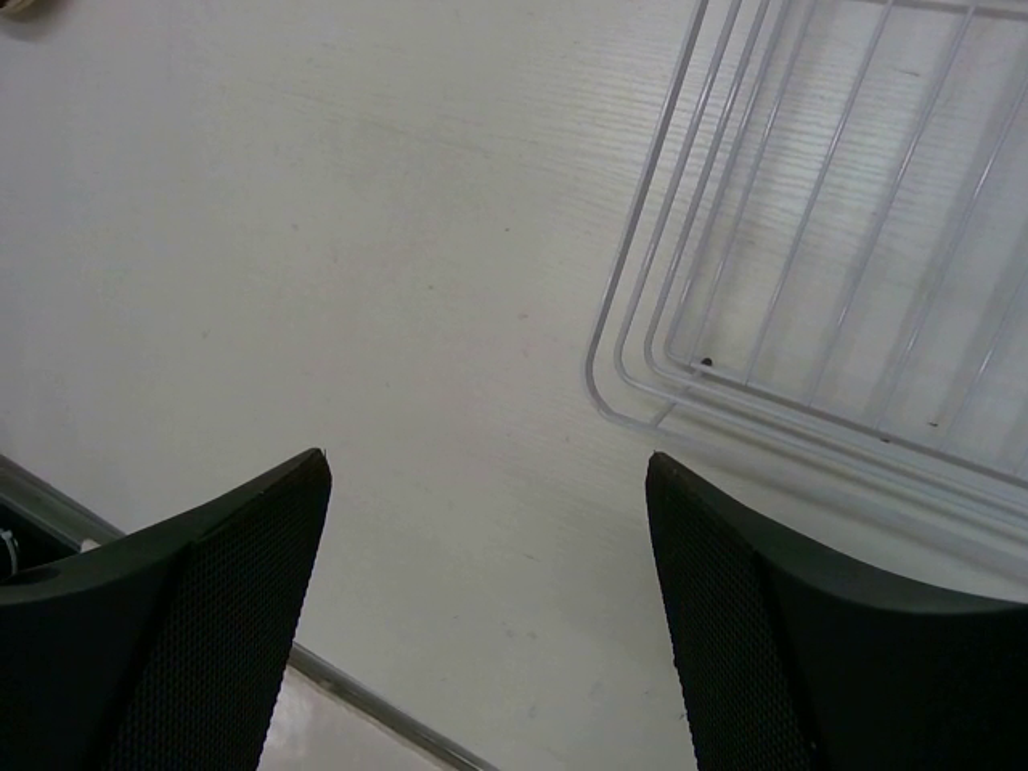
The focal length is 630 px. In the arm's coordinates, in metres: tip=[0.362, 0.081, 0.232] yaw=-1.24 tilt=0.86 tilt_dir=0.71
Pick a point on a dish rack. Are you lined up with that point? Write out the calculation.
Dish rack: at (815, 293)
Going straight down, the gripper lands at: (663, 387)
Offset right in the picture ≈ 0.075 m
Offset up in the picture ≈ 0.052 m
Picture right, in the arm's axes = (cos(yaw), sin(yaw)) = (cos(-1.24), sin(-1.24)) = (0.325, -0.946)
Picture up, in the arm's axes = (-sin(yaw), cos(yaw)) = (0.946, 0.325)
Move = offset right × picture right + offset up × picture up = 0.075 × (0.325, -0.946) + 0.052 × (0.946, 0.325) = (0.074, -0.054) m
Goal = tip + move = (0.362, 0.081) + (0.074, -0.054) = (0.436, 0.027) m
Length of the move = √(0.074² + (-0.054)²) = 0.092 m
Lined up (within 0.02 m)? 0.092 ≥ 0.02, so no
